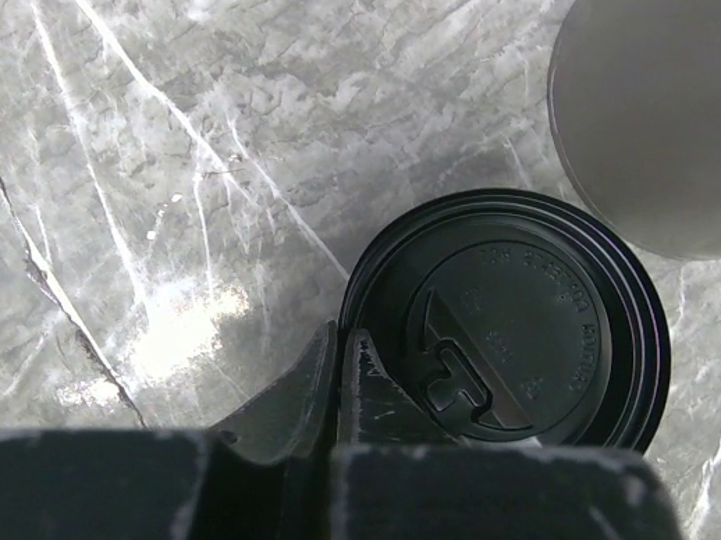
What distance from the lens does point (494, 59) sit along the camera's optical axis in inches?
6.71

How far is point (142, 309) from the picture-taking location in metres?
0.160

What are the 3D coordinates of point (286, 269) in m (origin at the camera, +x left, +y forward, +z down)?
(0.022, 0.164, 0.000)

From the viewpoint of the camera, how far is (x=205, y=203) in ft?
0.530

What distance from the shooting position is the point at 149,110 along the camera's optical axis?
6.27 inches

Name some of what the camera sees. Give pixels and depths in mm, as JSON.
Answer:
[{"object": "grey cup", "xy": [691, 89], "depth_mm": 115}, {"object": "grey marbled table", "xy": [134, 145], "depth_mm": 159}, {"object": "lid", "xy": [510, 326], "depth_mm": 156}]

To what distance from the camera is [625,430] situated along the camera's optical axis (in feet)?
0.495

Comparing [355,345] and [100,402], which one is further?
[100,402]

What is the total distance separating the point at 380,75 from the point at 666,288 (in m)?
0.116

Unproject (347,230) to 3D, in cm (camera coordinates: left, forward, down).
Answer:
(0.4, 16.6, -1.2)

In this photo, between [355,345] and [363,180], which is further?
[363,180]

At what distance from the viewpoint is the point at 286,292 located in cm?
16.5

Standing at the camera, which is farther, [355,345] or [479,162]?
[479,162]

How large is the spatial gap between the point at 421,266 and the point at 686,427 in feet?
0.359

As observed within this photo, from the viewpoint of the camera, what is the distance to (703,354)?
0.590 ft

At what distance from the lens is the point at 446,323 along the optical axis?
157 millimetres

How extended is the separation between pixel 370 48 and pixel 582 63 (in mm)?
62

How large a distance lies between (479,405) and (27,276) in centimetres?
13.5
